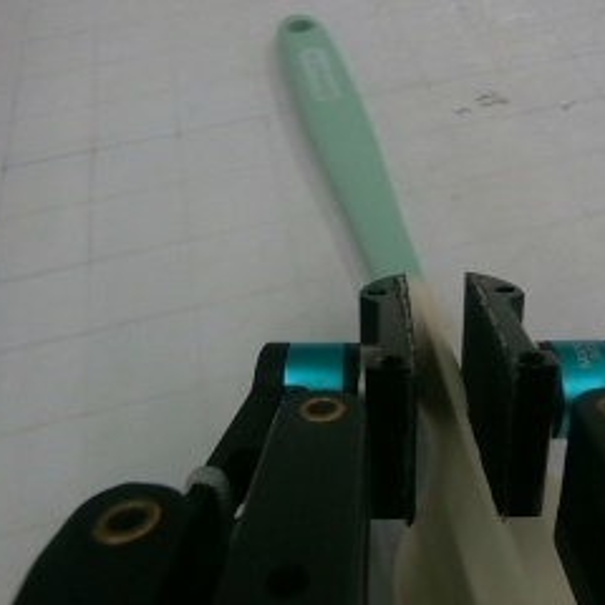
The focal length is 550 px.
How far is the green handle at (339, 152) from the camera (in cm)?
15.2
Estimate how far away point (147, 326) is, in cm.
12.1
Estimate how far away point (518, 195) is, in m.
0.138
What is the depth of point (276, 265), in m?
0.129
